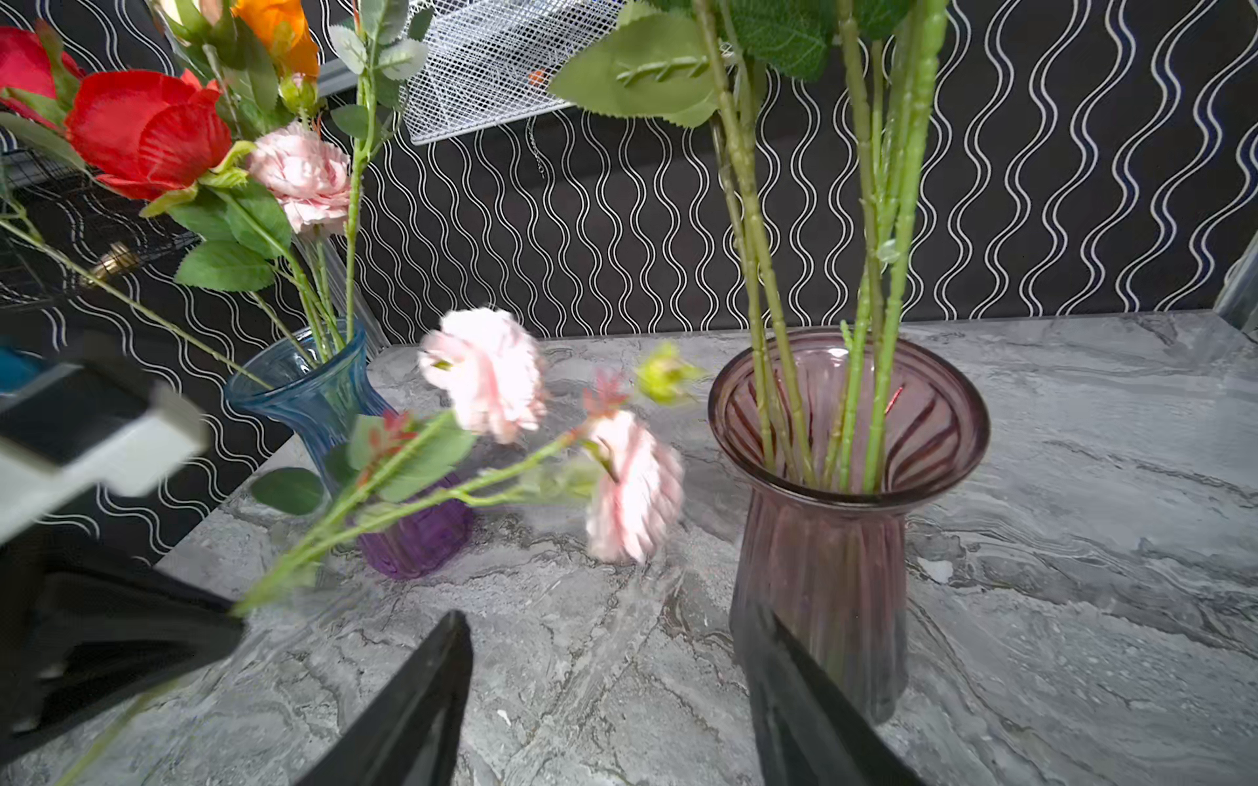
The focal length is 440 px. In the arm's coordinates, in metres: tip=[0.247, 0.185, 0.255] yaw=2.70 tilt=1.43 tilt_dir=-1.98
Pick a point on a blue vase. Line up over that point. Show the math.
Blue vase: pixel (306, 401)
Where the gripper would land: below the picture
Offset right in the picture ≈ -0.224 m
Offset up in the picture ≈ 0.200 m
Picture right, in the arm's axes = (cos(yaw), sin(yaw)) = (cos(2.70), sin(2.70)) = (-0.904, 0.427)
Picture up, in the arm's axes = (-sin(yaw), cos(yaw)) = (-0.427, -0.904)
Move = offset right · picture right + offset up · picture up = -0.224 · (-0.904, 0.427) + 0.200 · (-0.427, -0.904) = (0.117, -0.276) m
Target = tip + move = (0.247, 0.185) + (0.117, -0.276) = (0.364, -0.091) m
Length of the move = √(0.117² + (-0.276)²) = 0.300 m
Already lined up (within 0.02 m)? 0.300 ≥ 0.02, so no
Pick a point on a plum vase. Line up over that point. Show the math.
Plum vase: pixel (844, 544)
Where the gripper would land: below the picture
Offset right in the picture ≈ 0.082 m
Offset up in the picture ≈ 0.061 m
Picture right, in the arm's axes = (cos(yaw), sin(yaw)) = (cos(2.70), sin(2.70)) = (-0.904, 0.427)
Picture up, in the arm's axes = (-sin(yaw), cos(yaw)) = (-0.427, -0.904)
Move = offset right · picture right + offset up · picture up = 0.082 · (-0.904, 0.427) + 0.061 · (-0.427, -0.904) = (-0.100, -0.020) m
Target = tip + move = (0.247, 0.185) + (-0.100, -0.020) = (0.147, 0.165) m
Length of the move = √((-0.100)² + (-0.020)²) = 0.102 m
Already lined up (within 0.02 m)? 0.102 ≥ 0.02, so no
